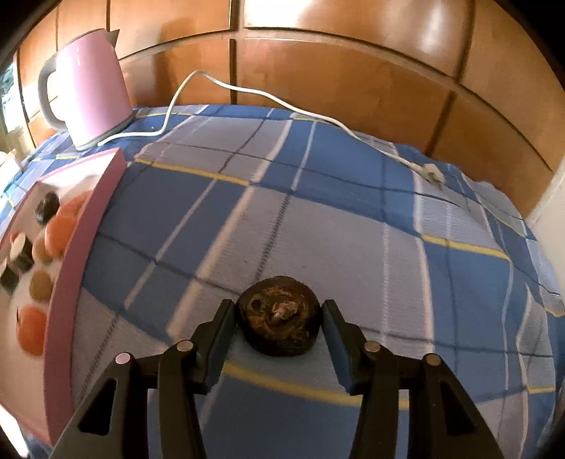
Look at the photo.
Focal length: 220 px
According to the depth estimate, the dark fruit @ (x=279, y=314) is 97 millimetres from the camera.
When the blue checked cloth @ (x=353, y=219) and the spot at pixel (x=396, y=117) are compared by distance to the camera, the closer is the blue checked cloth @ (x=353, y=219).
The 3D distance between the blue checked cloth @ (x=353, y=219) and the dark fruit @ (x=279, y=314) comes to 122 millimetres.
